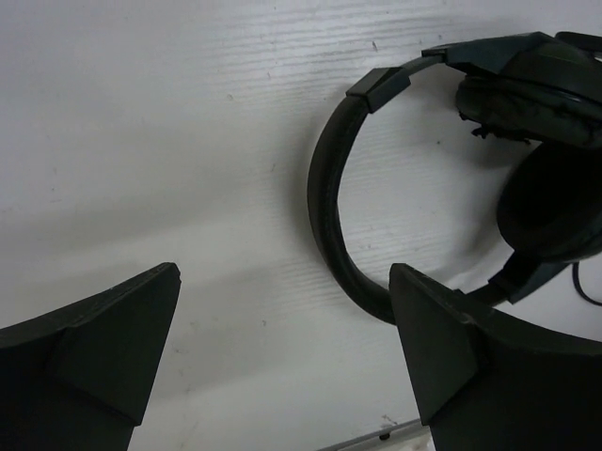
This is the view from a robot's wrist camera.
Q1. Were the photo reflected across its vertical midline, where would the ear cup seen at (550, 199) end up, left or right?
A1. Left

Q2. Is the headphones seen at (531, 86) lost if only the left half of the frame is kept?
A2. Yes

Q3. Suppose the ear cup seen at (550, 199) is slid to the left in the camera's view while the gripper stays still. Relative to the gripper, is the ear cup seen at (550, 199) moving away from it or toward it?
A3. Toward it

